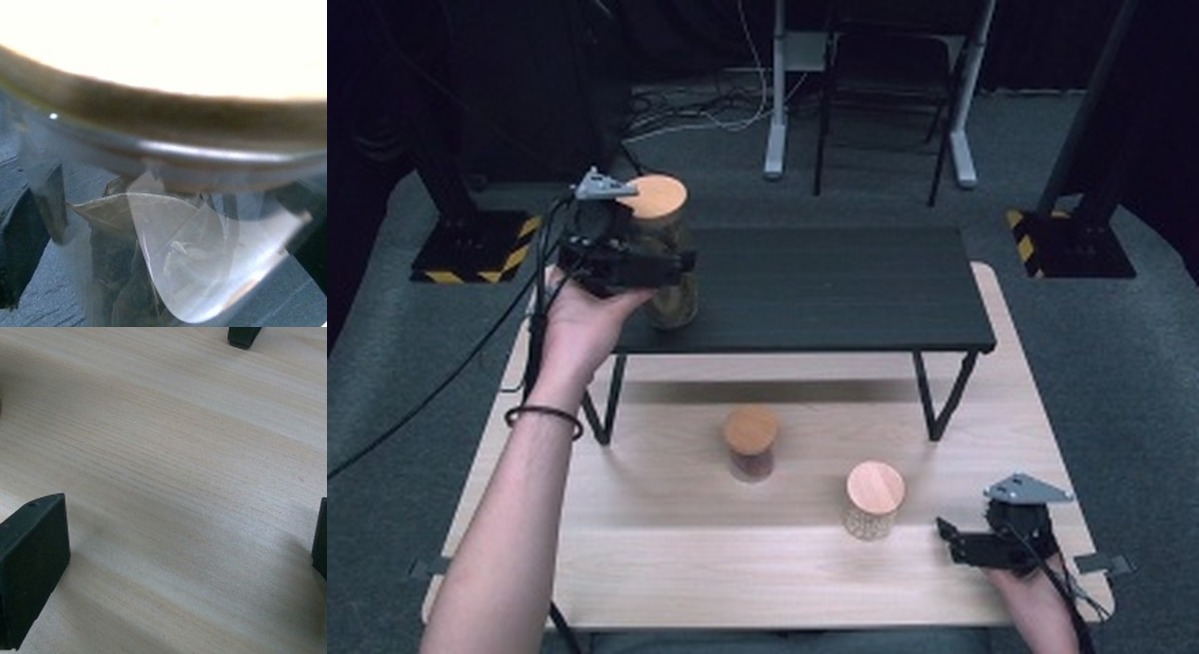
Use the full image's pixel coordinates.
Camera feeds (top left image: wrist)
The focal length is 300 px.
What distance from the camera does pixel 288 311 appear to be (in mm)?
164

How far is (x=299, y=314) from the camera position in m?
0.164

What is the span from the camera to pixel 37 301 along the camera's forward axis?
15.3cm

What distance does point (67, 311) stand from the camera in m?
0.152

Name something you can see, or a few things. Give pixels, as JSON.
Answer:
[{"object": "glass", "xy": [169, 271]}]

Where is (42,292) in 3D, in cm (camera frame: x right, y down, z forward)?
(-6.6, 7.1, 15.7)

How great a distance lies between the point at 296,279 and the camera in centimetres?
17.6

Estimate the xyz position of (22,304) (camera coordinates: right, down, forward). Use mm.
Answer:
(-75, 76, 151)

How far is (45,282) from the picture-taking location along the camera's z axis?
0.525 feet

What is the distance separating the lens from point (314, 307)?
167mm

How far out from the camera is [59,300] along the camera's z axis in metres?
0.155
